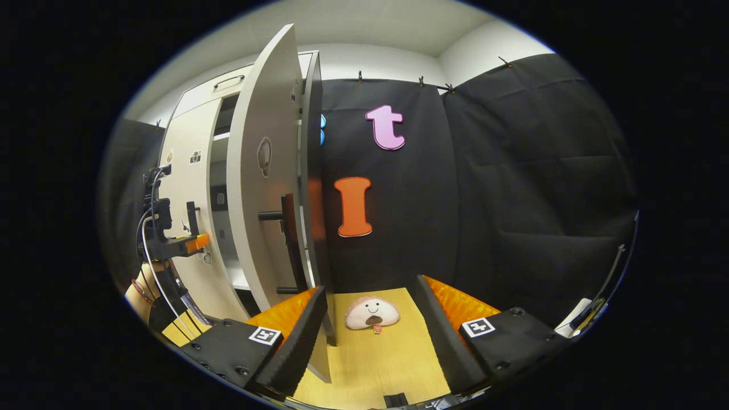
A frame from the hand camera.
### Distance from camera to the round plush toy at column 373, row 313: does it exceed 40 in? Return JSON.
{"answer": false}

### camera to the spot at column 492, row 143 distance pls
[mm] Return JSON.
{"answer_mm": 620}

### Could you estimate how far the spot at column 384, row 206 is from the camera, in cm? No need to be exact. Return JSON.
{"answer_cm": 80}

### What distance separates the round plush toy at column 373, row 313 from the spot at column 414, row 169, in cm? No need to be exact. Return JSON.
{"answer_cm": 71}

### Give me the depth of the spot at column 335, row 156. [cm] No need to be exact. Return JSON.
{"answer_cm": 74}

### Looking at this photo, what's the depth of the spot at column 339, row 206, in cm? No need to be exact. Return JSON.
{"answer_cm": 77}

